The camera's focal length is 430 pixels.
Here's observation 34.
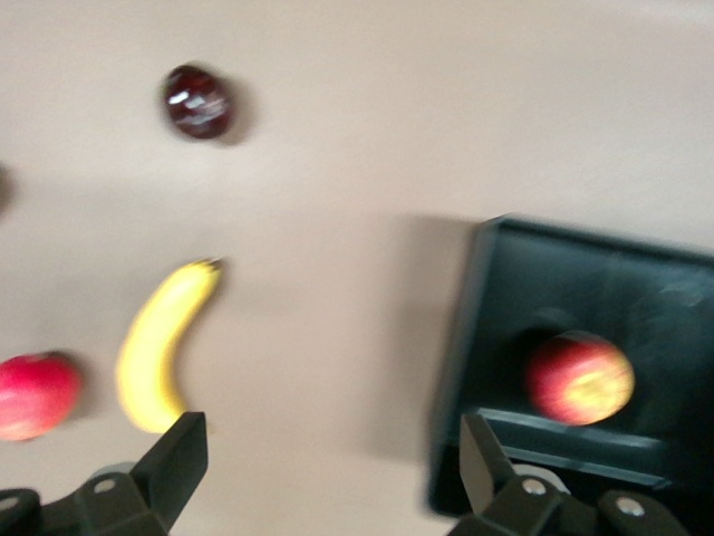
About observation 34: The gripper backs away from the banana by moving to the right.
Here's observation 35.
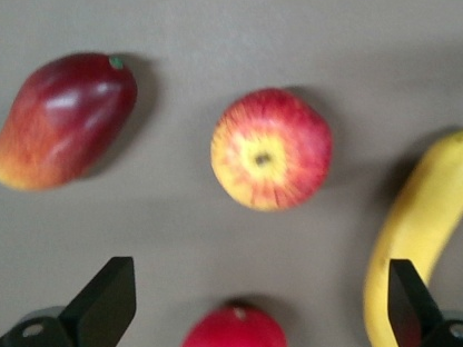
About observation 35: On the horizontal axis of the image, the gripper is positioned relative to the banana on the left.
